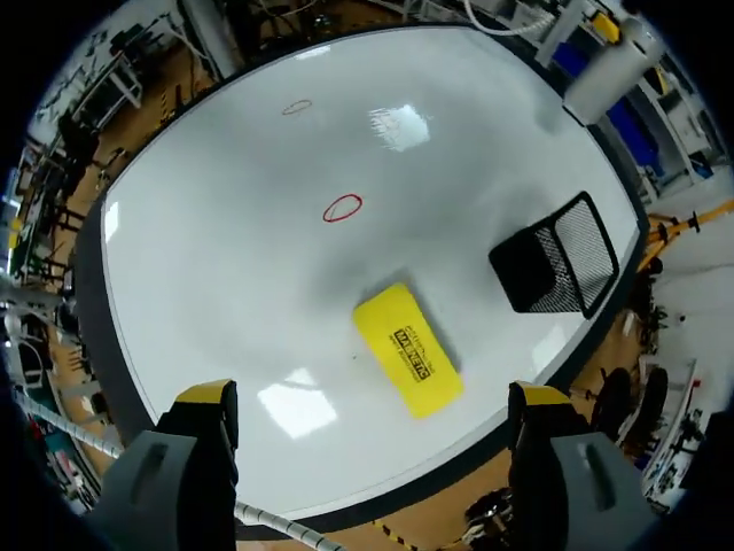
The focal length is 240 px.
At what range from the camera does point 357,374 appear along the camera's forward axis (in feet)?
0.663

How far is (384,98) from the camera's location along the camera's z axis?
0.786ft

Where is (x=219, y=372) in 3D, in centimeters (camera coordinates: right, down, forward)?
(-15.3, 9.1, 19.4)

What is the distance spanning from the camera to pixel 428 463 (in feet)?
0.633

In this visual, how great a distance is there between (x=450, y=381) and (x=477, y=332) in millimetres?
59

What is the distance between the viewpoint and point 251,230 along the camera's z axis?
212 mm

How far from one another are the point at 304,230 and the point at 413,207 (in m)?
0.105

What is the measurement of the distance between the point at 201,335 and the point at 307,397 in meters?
0.126

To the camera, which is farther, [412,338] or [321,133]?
[321,133]

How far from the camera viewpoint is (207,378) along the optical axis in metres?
0.192

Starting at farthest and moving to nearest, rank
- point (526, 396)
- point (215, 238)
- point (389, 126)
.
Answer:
1. point (389, 126)
2. point (215, 238)
3. point (526, 396)

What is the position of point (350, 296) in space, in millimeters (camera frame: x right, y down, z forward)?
(-20, 14, 210)

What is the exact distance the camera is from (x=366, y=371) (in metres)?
0.203

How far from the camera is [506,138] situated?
0.799 feet

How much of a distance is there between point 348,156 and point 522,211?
0.203 m

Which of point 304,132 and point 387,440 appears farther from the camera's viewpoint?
point 304,132

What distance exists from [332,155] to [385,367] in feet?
0.689

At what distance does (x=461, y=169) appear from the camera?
0.232 meters

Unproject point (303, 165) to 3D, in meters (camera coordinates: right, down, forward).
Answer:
(-0.072, -0.119, 0.223)

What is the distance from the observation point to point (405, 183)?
0.741ft

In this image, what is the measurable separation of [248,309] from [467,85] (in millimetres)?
413

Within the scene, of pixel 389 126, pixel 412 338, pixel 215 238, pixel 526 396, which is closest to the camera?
pixel 526 396

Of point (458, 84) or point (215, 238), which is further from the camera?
point (458, 84)
